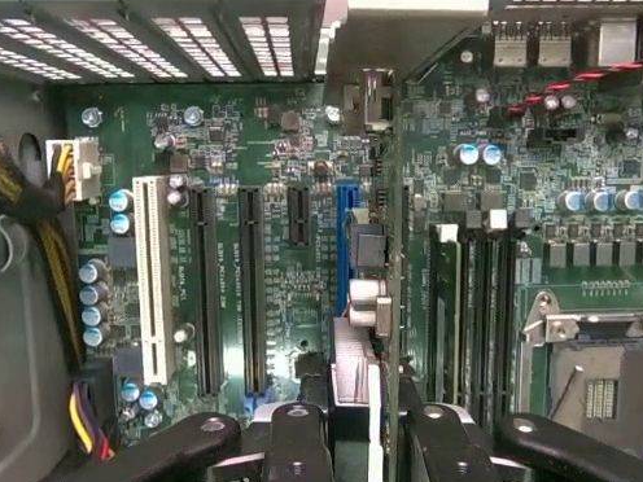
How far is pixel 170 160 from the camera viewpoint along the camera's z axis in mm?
212

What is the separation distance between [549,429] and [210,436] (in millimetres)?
67

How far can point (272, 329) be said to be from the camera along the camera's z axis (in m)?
0.225

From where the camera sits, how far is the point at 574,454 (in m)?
0.093

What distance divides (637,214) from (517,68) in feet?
0.278

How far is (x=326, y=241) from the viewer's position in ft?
0.722

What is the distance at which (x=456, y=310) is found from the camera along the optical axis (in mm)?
223

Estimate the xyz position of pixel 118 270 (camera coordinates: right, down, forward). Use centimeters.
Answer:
(-8.6, 1.2, 21.8)

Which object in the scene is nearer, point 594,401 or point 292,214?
point 292,214

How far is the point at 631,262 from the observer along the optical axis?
21.9cm

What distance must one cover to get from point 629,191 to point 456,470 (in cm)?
18.5

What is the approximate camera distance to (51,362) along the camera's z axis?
0.685 feet

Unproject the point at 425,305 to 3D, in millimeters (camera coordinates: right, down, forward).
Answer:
(46, 28, 225)

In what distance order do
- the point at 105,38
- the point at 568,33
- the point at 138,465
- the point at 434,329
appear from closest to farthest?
1. the point at 138,465
2. the point at 105,38
3. the point at 568,33
4. the point at 434,329

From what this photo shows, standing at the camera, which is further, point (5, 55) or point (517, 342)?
point (517, 342)

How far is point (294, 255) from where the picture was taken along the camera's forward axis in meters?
0.221

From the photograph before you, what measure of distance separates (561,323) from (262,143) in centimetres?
15.2

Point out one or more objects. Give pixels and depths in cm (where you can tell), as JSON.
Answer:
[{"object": "bare CPU socket", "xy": [599, 380], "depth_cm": 23.2}, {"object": "green motherboard", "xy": [237, 154], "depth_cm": 21.4}, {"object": "gpu", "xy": [388, 232]}]
